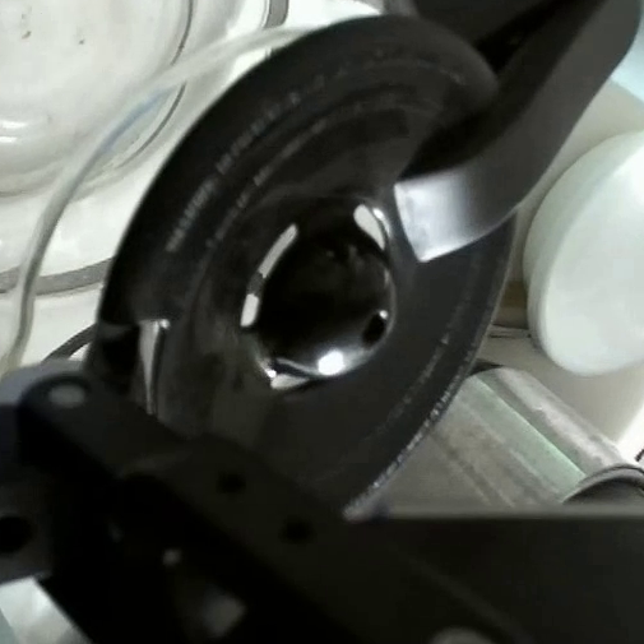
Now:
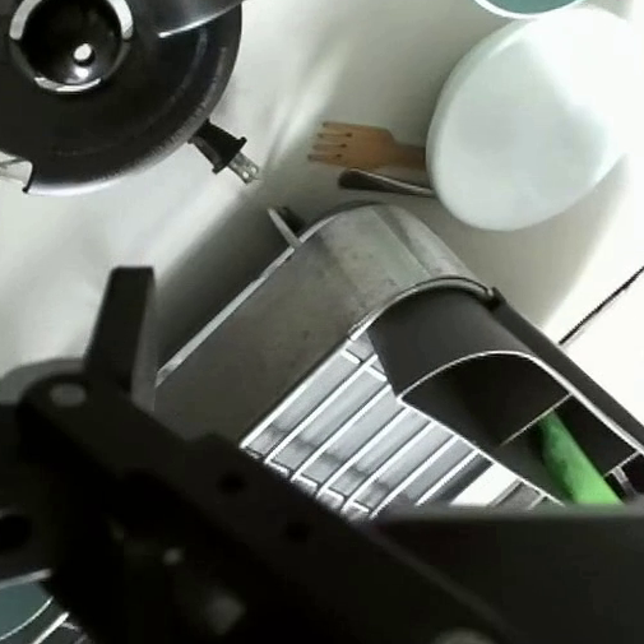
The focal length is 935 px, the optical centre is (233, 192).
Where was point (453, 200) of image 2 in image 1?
[555, 345]
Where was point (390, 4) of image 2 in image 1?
hidden
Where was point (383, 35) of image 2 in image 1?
hidden
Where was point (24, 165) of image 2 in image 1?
hidden
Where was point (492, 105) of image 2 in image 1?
[591, 232]
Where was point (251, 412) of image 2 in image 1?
out of view
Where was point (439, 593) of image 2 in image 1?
on the gripper
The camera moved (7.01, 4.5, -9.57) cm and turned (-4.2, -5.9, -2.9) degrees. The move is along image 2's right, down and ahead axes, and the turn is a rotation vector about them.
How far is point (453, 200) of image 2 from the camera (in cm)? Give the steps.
Match in image 1: (555, 345)
Lens distortion: small
With the camera's turn undone = (555, 345) rotated by (4.2, 5.9, 2.9) degrees = (656, 299)
Shift in x = 656 - 453 = 203 px
Pixels from centre = 656 - 233 = 423 px
Depth = (focal length × move right - pixels from centre × move ahead) / shift = (935 × 7.01 - 423 × (-9.57)) / 203 = (6554.35 - (-4048.11)) / 203 = 10602.46 / 203 = 52.2 cm
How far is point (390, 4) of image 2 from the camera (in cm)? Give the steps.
Match in image 1: hidden, so can't triangulate
Depth ≈ 47.6 cm
